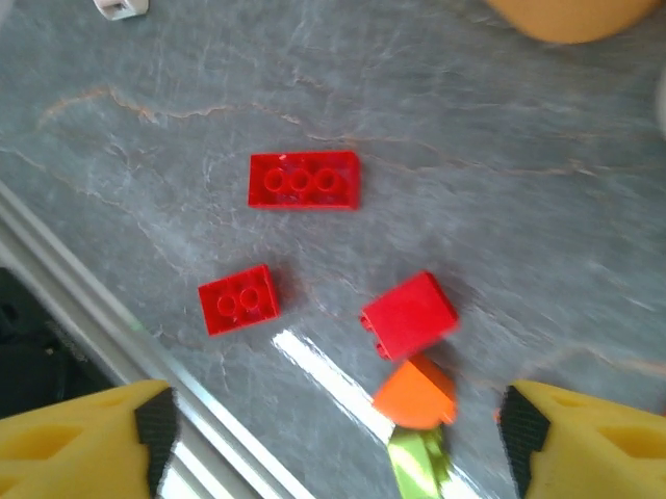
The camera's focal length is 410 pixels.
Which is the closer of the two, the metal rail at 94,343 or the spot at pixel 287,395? spot at pixel 287,395
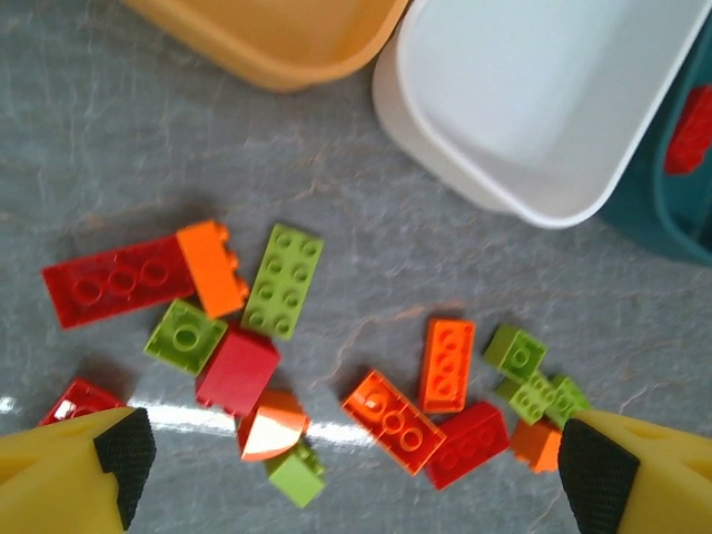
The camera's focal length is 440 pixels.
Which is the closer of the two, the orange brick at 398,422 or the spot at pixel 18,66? spot at pixel 18,66
